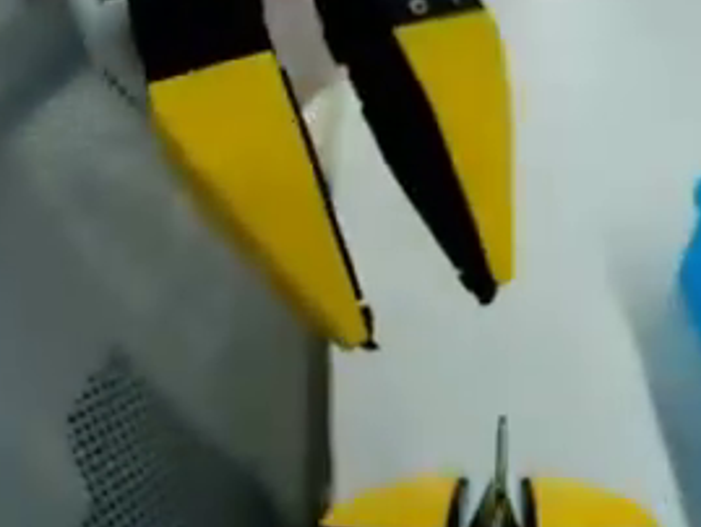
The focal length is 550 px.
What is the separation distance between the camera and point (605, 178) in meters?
0.261

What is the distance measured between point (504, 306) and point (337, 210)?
97 mm

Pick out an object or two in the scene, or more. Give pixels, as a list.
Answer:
- tweezers [501,452]

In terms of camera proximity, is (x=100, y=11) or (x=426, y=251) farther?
(x=426, y=251)

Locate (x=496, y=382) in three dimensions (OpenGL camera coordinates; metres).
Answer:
(0.054, -0.046, -0.203)

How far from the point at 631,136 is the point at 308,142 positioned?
0.267m

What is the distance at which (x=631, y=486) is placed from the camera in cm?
16.7

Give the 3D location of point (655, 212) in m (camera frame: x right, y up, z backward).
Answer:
(0.150, 0.023, -0.242)

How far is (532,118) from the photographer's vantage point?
30.0 cm

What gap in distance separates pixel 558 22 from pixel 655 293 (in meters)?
0.258

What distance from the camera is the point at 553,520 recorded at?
0.272ft

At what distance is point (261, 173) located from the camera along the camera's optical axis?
0.248 feet

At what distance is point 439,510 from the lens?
87 millimetres

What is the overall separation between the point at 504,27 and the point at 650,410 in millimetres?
307

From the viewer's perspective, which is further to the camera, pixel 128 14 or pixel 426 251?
pixel 426 251

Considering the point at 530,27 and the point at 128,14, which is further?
the point at 530,27

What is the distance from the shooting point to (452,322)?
0.223 metres

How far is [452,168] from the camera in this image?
84 millimetres
